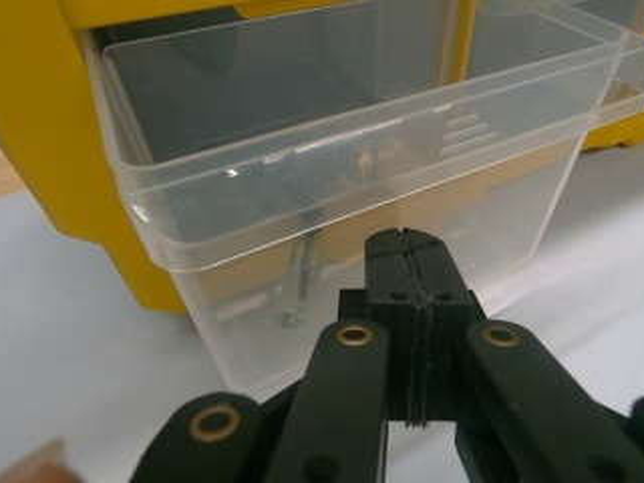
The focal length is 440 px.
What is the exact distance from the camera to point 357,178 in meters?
0.073

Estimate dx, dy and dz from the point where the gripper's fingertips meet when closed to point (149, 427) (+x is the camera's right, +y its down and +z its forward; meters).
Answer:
(-0.075, 0.055, 0.037)

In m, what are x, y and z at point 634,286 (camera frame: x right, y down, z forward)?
(0.134, 0.019, 0.176)

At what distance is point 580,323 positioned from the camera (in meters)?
0.166

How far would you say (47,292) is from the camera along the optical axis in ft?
0.636

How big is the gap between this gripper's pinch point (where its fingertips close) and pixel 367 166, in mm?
46

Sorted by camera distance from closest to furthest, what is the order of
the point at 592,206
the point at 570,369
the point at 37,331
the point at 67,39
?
the point at 67,39, the point at 570,369, the point at 37,331, the point at 592,206

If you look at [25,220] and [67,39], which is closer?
[67,39]

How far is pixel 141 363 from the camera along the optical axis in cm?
16.7

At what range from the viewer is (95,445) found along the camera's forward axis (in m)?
0.147

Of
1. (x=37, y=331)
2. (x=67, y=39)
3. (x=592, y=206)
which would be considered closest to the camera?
(x=67, y=39)

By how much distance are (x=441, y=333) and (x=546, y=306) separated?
0.121m

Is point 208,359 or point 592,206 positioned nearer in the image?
point 208,359

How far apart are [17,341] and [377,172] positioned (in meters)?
0.172

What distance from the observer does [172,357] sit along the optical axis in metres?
0.168

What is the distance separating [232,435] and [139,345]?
0.429 ft

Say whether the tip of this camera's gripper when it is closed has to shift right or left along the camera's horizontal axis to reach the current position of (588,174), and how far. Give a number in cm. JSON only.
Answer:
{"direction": "right", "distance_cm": 12.8}

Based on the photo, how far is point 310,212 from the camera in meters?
0.074

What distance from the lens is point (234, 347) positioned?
10.8 centimetres

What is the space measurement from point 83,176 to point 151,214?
7.0 centimetres

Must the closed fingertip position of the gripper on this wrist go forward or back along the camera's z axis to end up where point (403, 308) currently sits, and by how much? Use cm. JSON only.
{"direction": "back", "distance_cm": 3.6}

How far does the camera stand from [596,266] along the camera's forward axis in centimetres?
18.4

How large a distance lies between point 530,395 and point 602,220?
18.8 cm

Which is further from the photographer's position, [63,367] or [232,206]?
[63,367]

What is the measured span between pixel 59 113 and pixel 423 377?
0.101 meters

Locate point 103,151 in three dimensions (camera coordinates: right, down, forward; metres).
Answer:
(-0.056, -0.023, 0.117)

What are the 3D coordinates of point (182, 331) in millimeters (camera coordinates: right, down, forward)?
(-54, 35, 175)
